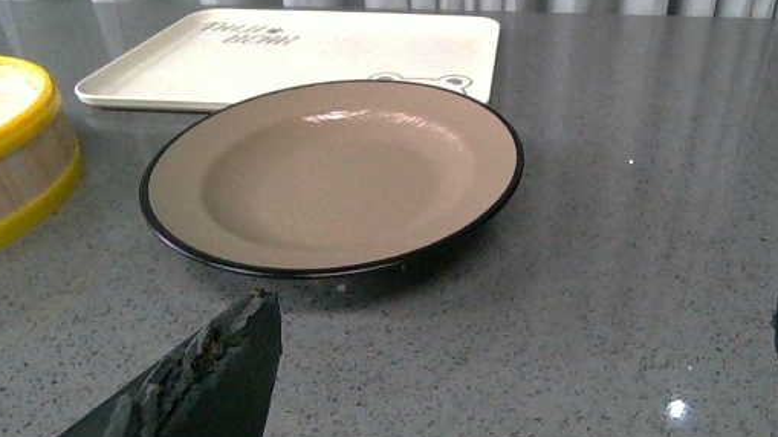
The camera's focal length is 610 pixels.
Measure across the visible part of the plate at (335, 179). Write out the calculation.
True size ≈ 21.7 cm
Edges: (142, 179), (520, 179)
Size in the image = 520 − 142 = 378 px
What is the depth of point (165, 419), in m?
0.07
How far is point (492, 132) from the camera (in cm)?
40.4
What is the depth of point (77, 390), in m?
0.28
